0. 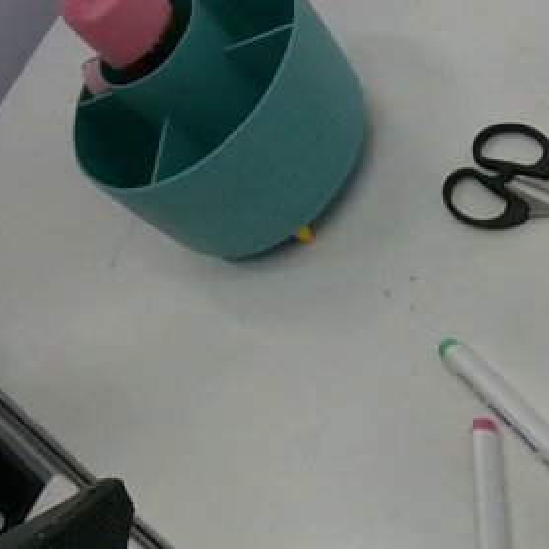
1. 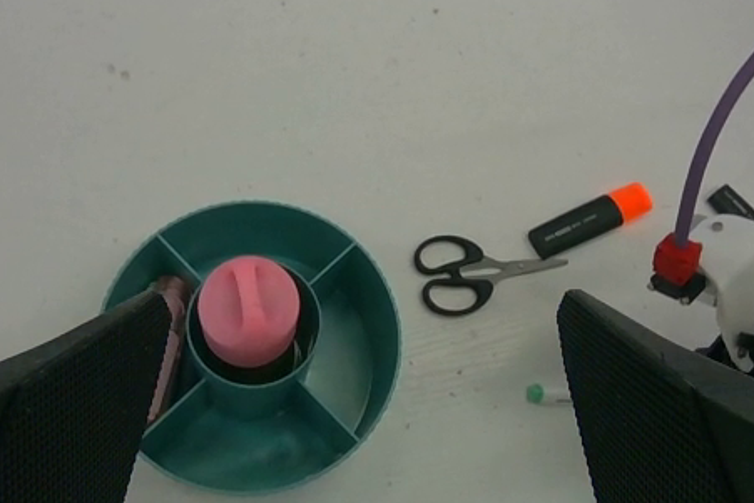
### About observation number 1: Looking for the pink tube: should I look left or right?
left

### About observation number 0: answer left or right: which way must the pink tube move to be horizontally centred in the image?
right

